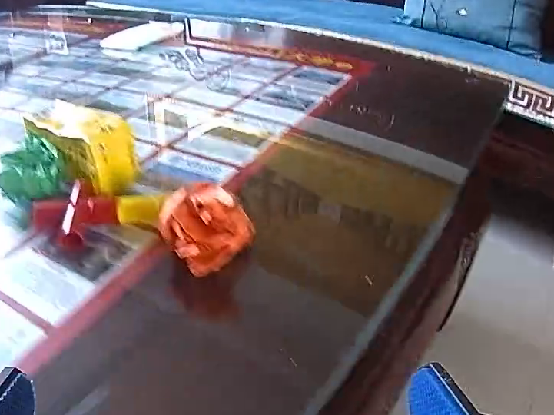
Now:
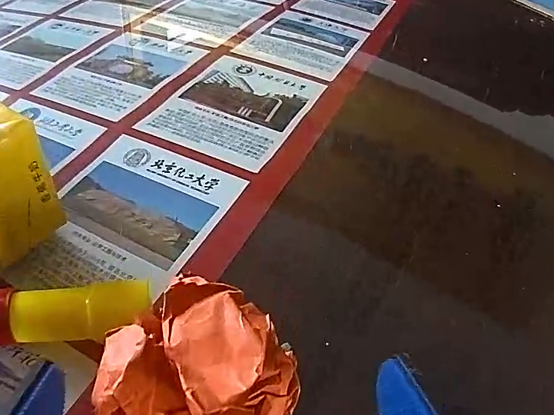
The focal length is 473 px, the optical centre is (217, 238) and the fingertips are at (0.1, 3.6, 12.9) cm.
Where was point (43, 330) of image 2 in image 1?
[133, 213]
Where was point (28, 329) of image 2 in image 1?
[126, 212]
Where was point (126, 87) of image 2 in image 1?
[168, 128]
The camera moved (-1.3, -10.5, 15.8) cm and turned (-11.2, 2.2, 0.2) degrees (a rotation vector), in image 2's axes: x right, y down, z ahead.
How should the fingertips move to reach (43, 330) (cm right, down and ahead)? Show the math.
Same point in image 1: (133, 213)
Lens distortion: large, but it has little effect on this depth
Without the rotation = (133, 213) rotated by (11.2, -2.2, -0.2) degrees = (111, 118)
Disparity in y = 118 - 330 = -212 px
Pixels from centre = 118 - 238 = -120 px
Depth = (focal length * move down - pixels from centre * move ahead) / disparity = (473 * (-10.5) - (-120) * 15.8) / (-212) = (-4966.5 - (-1896)) / (-212) = -3070.5 / (-212) = 14.5 cm
Right of the camera ~ -5.7 cm
Down from the camera ~ 3.0 cm
From the fingertips = (right, down, depth) - fingertips = (-5.7, 3.0, 14.5) - (0.1, 3.6, 12.9) = (-5.8, -0.6, 1.6) cm
Between the fingers? no
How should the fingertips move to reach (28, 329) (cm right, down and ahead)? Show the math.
Same point in image 1: (126, 212)
Lens distortion: large, but it has little effect on this depth
Without the rotation = (126, 212) rotated by (11.2, -2.2, -0.2) degrees = (104, 117)
Disparity in y = 117 - 329 = -212 px
Pixels from centre = 117 - 238 = -121 px
Depth = (focal length * move down - pixels from centre * move ahead) / disparity = (473 * (-10.5) - (-121) * 15.8) / (-212) = (-4966.5 - (-1911.8)) / (-212) = -3054.7 / (-212) = 14.4 cm
Right of the camera ~ -6.2 cm
Down from the camera ~ 3.0 cm
From the fingertips = (right, down, depth) - fingertips = (-6.2, 3.0, 14.4) - (0.1, 3.6, 12.9) = (-6.3, -0.6, 1.5) cm
Between the fingers? no
